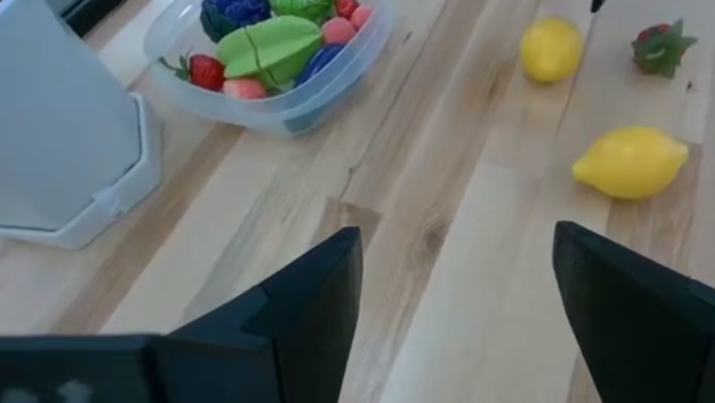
What is the separation between the fingertips and the white pot @ (49, 144) (m)? -> 0.264
tool tip to the red toy strawberry @ (201, 69), distance please
Report lengths in m. -> 0.301
